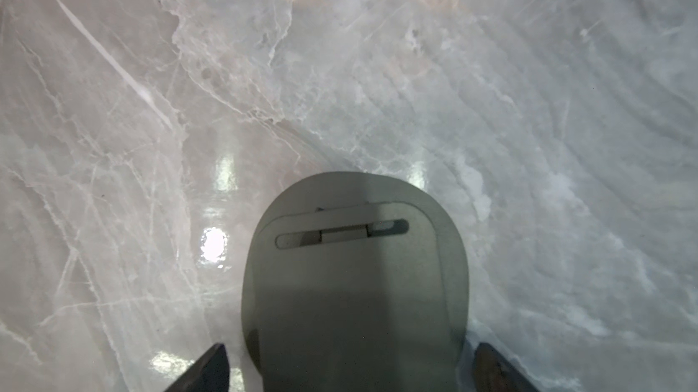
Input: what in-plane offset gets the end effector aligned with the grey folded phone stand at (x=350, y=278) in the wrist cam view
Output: 0.001 metres left / 0.026 metres up
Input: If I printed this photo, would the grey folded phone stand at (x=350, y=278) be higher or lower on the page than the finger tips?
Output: higher
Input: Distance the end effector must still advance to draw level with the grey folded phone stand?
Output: about 0.007 metres
